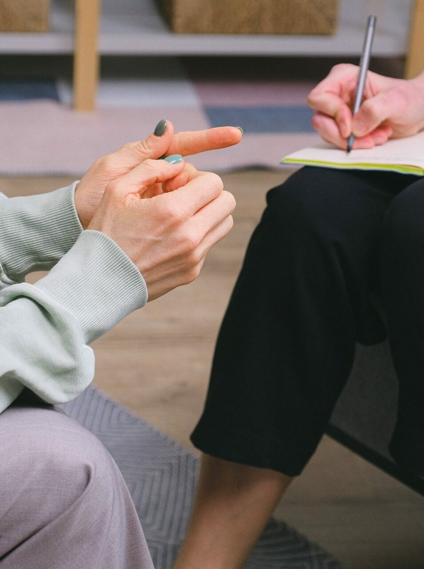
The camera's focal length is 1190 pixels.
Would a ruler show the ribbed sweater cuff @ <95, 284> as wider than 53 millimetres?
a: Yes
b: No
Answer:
a
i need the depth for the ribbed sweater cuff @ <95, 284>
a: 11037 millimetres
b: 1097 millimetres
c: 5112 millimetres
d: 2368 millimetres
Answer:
b
